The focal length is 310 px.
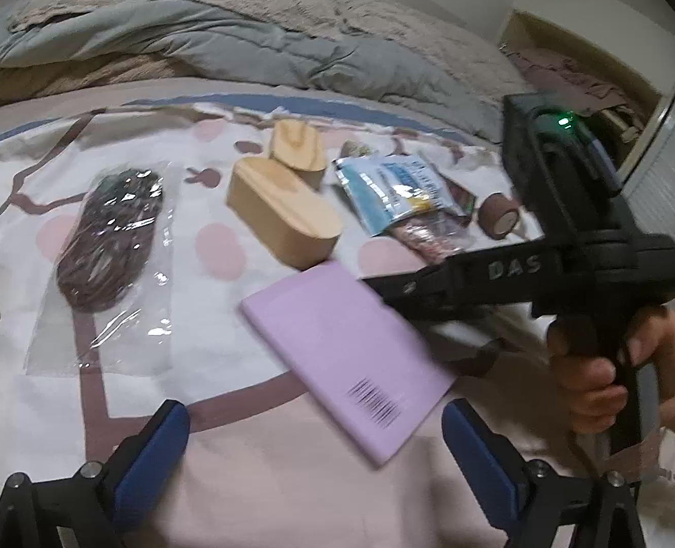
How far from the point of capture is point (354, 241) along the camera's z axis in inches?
8.15

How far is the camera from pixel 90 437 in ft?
0.259

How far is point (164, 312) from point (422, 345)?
13.0cm

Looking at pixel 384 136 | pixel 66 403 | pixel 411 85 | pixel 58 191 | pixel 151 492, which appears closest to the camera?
pixel 151 492

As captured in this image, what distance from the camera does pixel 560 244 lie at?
0.084 m

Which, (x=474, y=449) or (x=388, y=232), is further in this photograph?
(x=388, y=232)

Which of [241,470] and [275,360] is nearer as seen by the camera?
[241,470]

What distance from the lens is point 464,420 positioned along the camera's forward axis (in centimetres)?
9.0

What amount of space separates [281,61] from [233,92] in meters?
0.139

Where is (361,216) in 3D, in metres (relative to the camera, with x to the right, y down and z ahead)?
(0.018, -0.043, 0.230)

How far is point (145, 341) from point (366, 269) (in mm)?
130

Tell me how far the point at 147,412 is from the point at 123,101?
0.409 meters

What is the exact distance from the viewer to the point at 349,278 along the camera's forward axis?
0.557ft

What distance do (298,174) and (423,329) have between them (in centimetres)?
13.7

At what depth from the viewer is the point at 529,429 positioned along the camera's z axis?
144 mm

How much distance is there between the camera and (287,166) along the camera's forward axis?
0.703ft

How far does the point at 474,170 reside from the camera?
15.60 inches

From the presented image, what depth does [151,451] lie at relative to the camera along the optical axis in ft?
0.222

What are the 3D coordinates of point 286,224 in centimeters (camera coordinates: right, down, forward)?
(-2.6, -2.7, 16.2)

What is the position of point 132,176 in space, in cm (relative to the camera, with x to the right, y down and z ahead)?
(-14.2, -7.5, 18.0)

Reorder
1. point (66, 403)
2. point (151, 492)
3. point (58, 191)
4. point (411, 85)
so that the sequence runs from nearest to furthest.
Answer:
1. point (151, 492)
2. point (66, 403)
3. point (58, 191)
4. point (411, 85)

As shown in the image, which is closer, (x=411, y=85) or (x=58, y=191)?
(x=58, y=191)

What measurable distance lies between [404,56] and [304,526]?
0.786m
